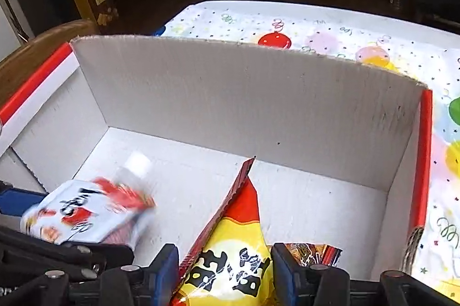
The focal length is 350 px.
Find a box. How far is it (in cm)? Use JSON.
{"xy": [338, 134], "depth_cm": 23.1}
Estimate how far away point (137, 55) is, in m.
0.25
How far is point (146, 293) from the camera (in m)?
0.09
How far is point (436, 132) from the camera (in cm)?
28.0
